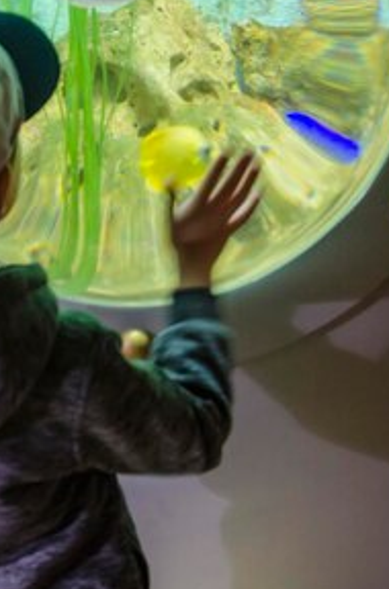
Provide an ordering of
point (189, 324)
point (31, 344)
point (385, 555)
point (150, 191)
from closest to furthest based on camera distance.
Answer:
point (31, 344) < point (189, 324) < point (150, 191) < point (385, 555)

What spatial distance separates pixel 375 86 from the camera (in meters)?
1.00

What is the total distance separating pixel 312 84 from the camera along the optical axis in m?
0.99

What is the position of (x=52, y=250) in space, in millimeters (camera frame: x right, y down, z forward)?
(-138, -43, 1044)

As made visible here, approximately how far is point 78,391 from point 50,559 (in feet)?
0.46

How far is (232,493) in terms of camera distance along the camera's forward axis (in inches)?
46.5

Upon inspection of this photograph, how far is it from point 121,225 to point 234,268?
0.12 metres

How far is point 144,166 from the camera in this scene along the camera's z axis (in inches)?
39.2

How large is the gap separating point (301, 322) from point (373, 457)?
7.5 inches

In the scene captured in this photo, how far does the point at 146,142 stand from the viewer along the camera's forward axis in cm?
99

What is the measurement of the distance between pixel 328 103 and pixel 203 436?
37 centimetres

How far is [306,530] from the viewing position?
1.21 m

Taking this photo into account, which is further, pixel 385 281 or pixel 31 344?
pixel 385 281

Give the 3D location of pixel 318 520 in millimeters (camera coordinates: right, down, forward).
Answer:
(132, 241, 1201)

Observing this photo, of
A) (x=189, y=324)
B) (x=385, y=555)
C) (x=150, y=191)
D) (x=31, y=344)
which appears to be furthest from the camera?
(x=385, y=555)

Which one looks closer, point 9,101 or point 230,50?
point 9,101

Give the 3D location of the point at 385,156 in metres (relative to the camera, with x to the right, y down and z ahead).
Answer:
(0.18, -0.13, 1.01)

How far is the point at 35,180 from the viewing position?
1.01 meters

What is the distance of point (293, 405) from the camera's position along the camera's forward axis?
1139mm

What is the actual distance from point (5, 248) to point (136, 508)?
328mm

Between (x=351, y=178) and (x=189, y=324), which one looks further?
(x=351, y=178)

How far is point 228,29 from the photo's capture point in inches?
38.0

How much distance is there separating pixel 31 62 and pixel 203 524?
574mm
